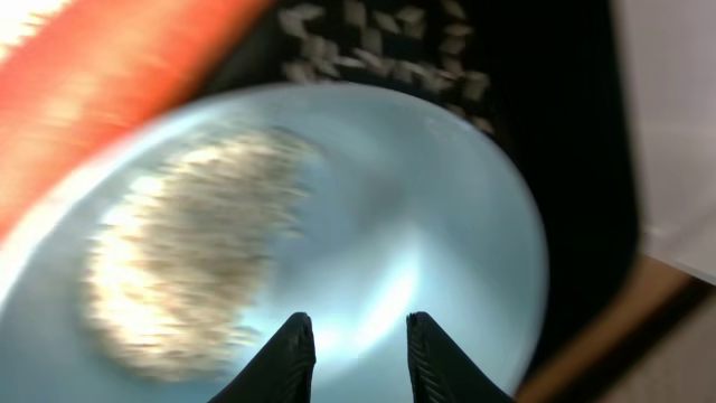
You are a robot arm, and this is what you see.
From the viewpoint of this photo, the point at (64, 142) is 86 mm away.
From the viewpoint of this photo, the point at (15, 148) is 83 mm away.
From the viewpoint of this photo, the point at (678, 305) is 228 mm away.
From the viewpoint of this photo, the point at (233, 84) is 99 mm away.
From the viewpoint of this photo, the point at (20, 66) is 79 mm away.
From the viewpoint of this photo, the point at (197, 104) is 97 mm away.
